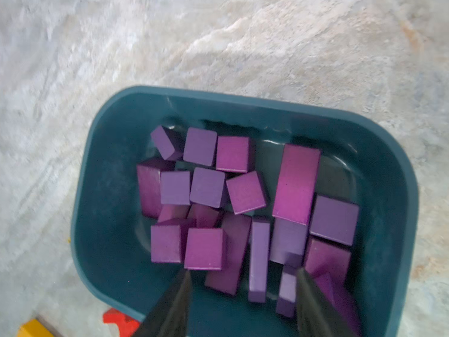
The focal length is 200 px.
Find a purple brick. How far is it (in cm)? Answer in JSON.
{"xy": [299, 165], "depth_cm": 14.5}
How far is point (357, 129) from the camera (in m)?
0.121
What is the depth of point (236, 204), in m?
0.156
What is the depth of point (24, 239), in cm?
24.4
